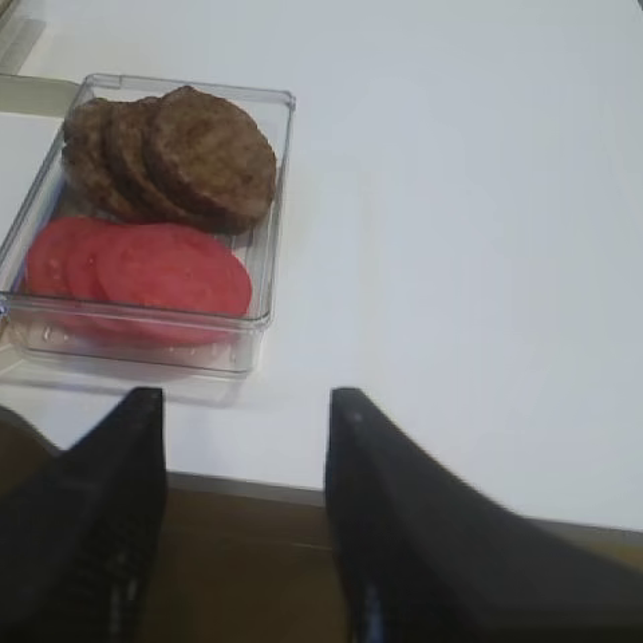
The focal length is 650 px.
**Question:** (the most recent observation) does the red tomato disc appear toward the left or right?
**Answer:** left

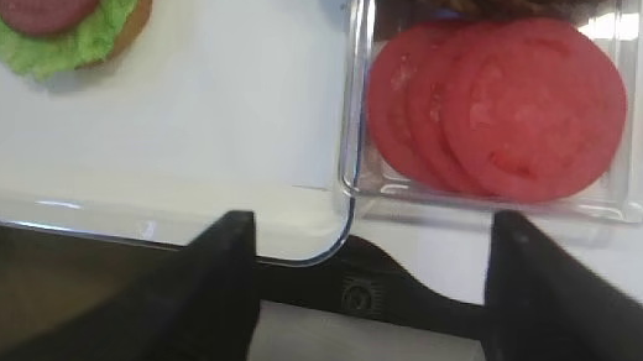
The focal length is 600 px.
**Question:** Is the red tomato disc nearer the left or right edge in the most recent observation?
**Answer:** right

